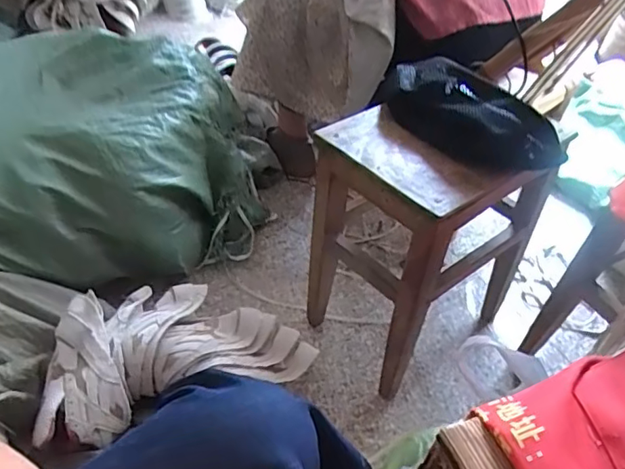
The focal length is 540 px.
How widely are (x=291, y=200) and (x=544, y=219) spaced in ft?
1.917

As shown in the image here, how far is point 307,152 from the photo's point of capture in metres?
1.388

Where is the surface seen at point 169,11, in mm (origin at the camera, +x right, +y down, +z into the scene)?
(-520, -812, 1981)

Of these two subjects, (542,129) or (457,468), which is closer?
(457,468)

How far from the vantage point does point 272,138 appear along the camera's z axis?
141.8cm

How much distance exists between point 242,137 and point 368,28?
472 mm

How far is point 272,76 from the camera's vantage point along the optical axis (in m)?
1.230

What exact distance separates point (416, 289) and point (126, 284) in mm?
557

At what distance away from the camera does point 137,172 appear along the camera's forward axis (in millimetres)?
939

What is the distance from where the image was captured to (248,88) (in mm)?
1297

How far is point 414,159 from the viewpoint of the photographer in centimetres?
72.2

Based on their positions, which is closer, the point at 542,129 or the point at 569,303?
the point at 542,129

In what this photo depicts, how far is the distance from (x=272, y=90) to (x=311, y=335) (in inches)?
23.07

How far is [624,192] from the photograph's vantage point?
1.692ft

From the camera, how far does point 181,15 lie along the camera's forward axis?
2032 mm

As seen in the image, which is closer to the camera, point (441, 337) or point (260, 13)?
point (441, 337)

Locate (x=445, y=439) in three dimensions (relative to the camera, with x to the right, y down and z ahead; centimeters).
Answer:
(9.8, 15.1, 40.1)

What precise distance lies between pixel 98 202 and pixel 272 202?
48.4 cm

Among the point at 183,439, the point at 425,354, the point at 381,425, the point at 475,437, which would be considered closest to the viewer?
the point at 183,439

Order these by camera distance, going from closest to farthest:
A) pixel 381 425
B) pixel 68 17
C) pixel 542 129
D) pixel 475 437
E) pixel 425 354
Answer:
pixel 475 437 → pixel 542 129 → pixel 381 425 → pixel 425 354 → pixel 68 17

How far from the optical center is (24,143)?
945mm

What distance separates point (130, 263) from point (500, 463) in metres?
0.785

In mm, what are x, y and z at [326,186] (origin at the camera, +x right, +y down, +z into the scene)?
(20, -70, 793)
